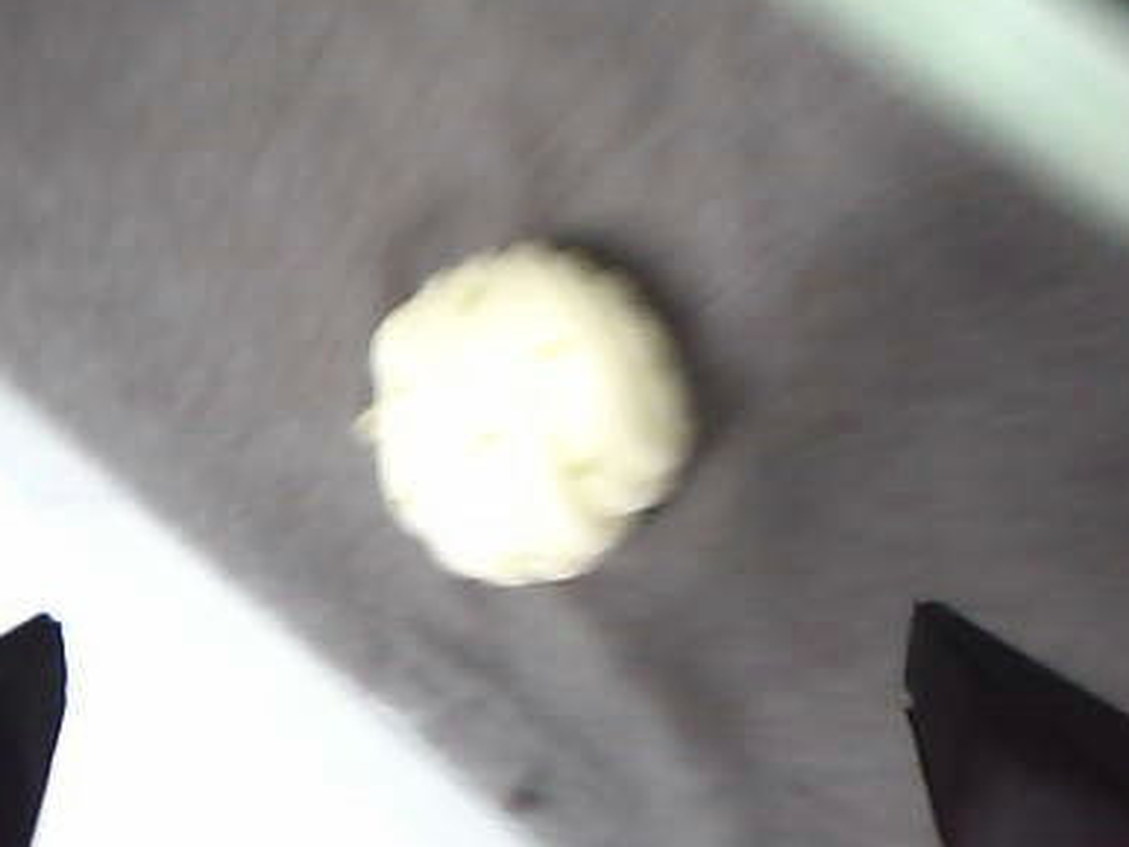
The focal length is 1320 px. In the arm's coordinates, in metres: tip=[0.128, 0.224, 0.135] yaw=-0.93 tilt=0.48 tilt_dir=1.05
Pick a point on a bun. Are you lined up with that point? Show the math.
Bun: at (523, 411)
Spot straight below the gripper: (605, 557)
Error right in the picture ≈ -0.012 m
Error up in the picture ≈ 0.024 m
Picture right, in the arm's axes = (cos(yaw), sin(yaw)) = (cos(-0.93), sin(-0.93)) = (0.598, -0.802)
Picture up, in the arm's axes = (-sin(yaw), cos(yaw)) = (0.802, 0.598)
Move = error right × picture right + error up × picture up = -0.012 × (0.598, -0.802) + 0.024 × (0.802, 0.598) = (0.012, 0.024) m
Goal = tip + move = (0.128, 0.224) + (0.012, 0.024) = (0.140, 0.248) m
Length of the move = √(0.012² + 0.024²) = 0.027 m
Lined up (within 0.02 m)? 0.027 ≥ 0.02, so no
